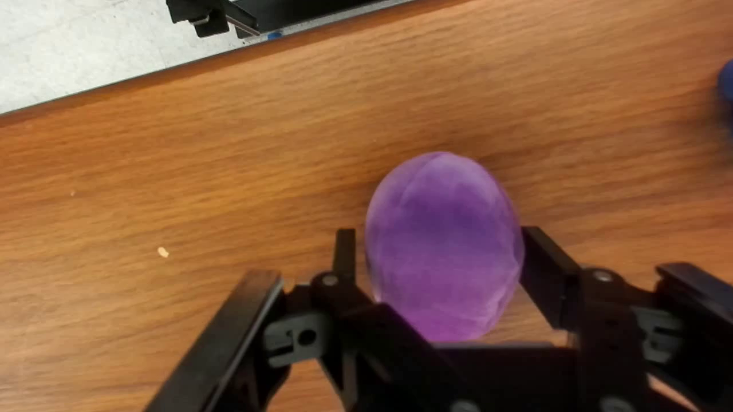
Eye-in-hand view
Q1. How far from the camera would you say point (189, 123) is? No need to be exact.
A1. 18 cm

Q2. How far from the camera would you say point (211, 340) is? No need to be exact.
A2. 9 cm

Q3. How far from the camera would you say point (53, 127) is? No need to be exact.
A3. 19 cm

Q4. How far from the camera would you say point (387, 121) is? No need to be exact.
A4. 18 cm

